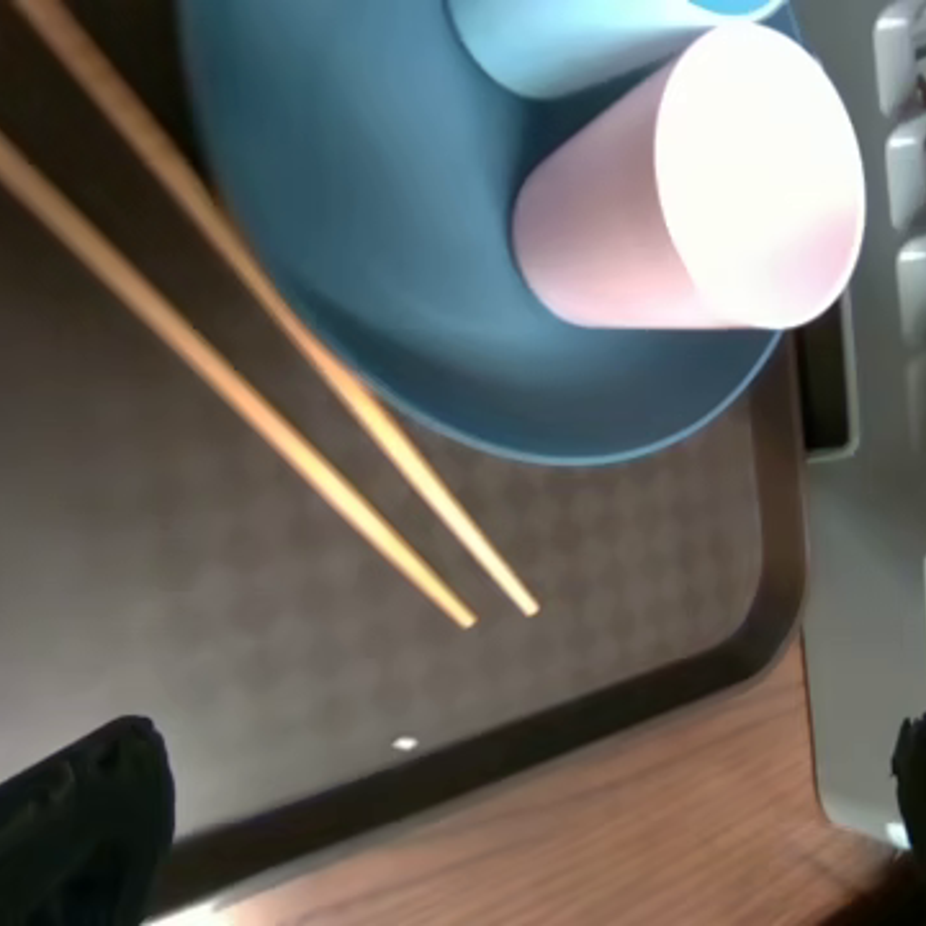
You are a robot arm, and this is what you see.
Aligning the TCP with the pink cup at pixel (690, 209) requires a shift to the right.
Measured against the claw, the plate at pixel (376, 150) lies left.
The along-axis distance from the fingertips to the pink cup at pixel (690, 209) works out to 13.5 centimeters.
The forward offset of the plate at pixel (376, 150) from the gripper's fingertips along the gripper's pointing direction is 18.7 centimeters.
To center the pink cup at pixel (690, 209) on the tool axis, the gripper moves 3.9 centimeters to the right and 3.9 centimeters up.
